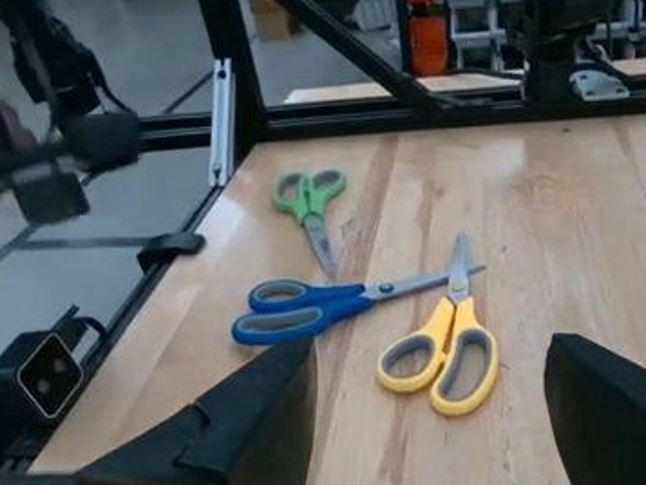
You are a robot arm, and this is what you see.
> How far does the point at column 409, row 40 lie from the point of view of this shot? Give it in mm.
2406 millimeters
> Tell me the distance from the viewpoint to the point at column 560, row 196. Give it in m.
0.503 meters
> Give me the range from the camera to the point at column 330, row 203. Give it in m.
0.569 meters
